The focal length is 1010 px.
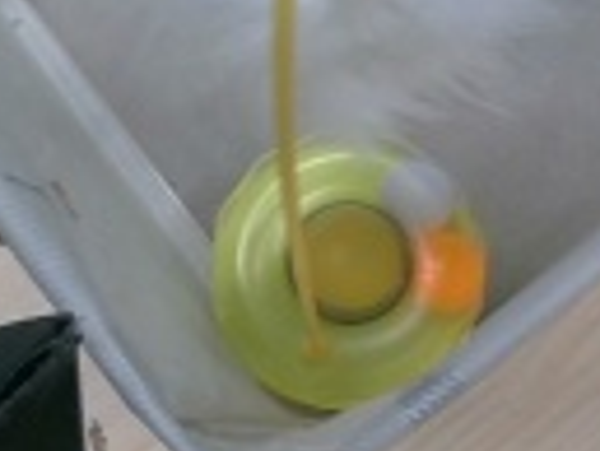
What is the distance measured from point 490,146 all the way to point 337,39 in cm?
6.9

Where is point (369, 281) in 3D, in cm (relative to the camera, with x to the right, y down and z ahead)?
(2.1, 1.7, 29.5)

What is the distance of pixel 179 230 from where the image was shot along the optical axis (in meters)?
0.371

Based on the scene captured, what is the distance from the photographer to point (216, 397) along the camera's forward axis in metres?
0.222

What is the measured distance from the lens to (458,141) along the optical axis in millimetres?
366

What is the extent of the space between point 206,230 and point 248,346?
0.083m

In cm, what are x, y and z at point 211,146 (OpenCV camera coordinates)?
(-3.1, -2.8, 38.0)

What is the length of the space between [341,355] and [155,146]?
5.05 inches

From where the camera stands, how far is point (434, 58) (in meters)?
0.372

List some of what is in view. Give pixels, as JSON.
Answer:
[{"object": "yellow-green ring toy", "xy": [346, 271]}]

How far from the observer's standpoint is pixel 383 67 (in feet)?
1.229

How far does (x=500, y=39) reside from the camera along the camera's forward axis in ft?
1.212

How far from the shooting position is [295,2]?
383mm

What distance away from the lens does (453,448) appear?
0.352 m

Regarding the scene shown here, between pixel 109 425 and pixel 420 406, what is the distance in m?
0.232
